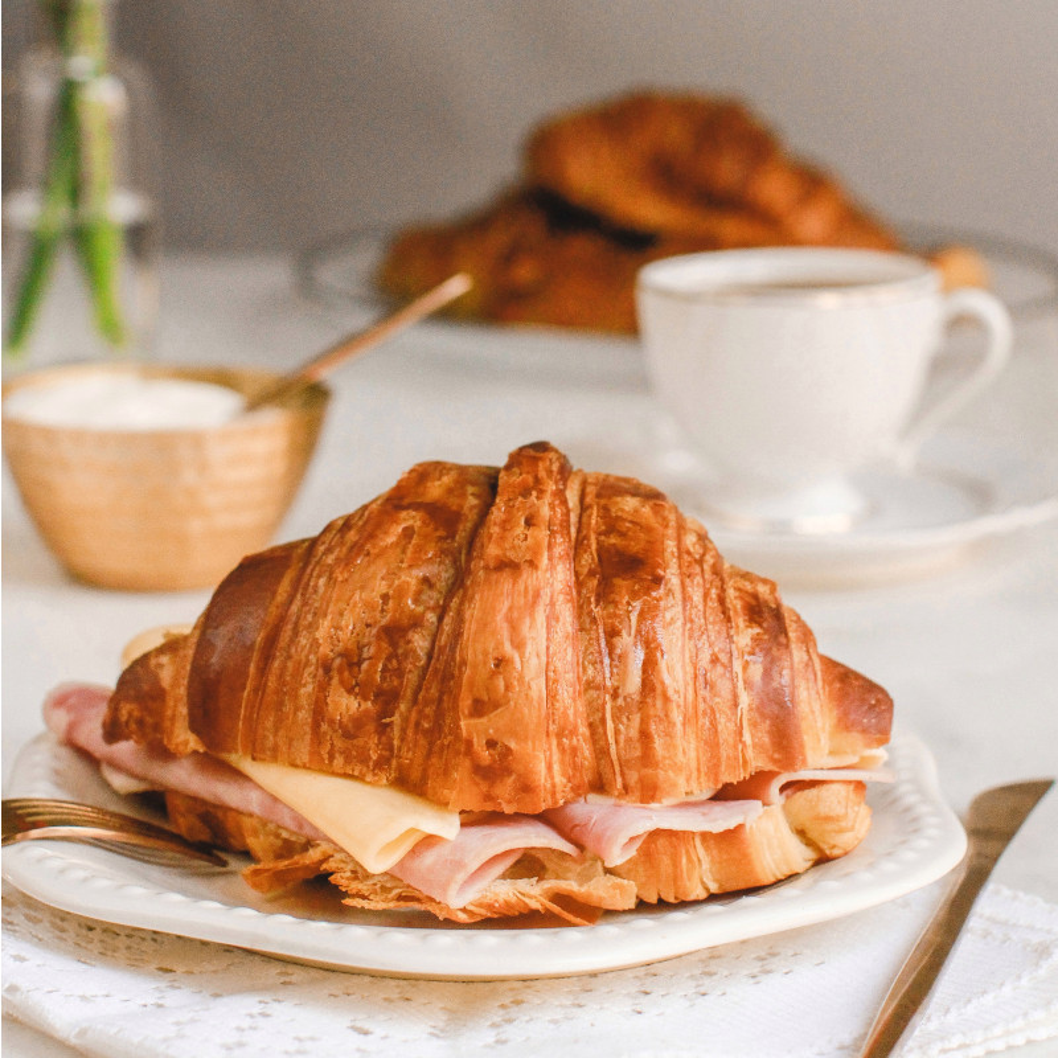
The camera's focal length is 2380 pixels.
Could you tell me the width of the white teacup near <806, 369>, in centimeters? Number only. 10.1
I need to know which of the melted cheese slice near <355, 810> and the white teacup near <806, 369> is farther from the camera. white teacup
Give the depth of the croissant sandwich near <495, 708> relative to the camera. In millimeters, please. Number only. 415
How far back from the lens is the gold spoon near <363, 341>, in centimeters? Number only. 61.8
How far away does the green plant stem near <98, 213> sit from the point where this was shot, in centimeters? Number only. 84.4
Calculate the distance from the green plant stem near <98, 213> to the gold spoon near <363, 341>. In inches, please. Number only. 10.2
